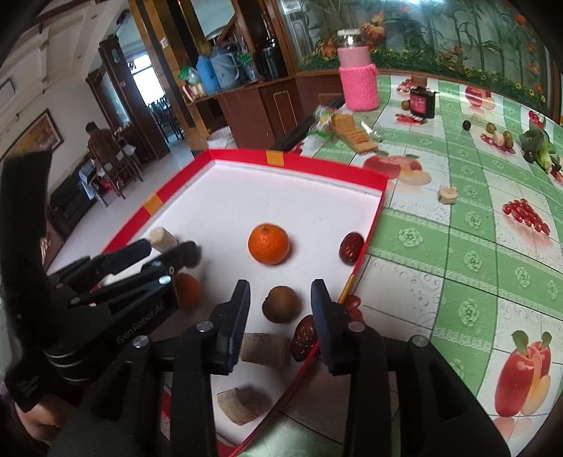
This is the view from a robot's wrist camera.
Of the brown round fruit @ x=282, y=304 and point x=408, y=212, which lies nearer to the camera? Answer: the brown round fruit @ x=282, y=304
Find the pink-sleeved bottle. Give the pixel, then the depth in cm. Answer: x=359, y=84, 33.7 centimetres
Between the date @ x=304, y=338 and point x=453, y=152, which is at greater depth? Answer: point x=453, y=152
